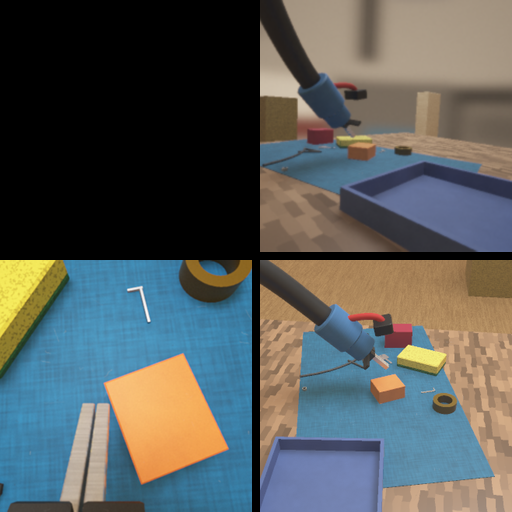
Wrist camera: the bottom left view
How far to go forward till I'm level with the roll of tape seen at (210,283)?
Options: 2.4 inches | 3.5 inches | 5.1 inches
3.5 inches
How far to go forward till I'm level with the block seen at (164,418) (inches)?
0.3 inches.
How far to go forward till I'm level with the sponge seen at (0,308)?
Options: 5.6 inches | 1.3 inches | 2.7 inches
2.7 inches
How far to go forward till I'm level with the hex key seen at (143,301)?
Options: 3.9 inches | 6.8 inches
3.9 inches
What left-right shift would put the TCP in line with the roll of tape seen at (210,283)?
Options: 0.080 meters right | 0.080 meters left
0.080 meters right
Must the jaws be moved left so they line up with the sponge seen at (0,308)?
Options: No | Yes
Yes
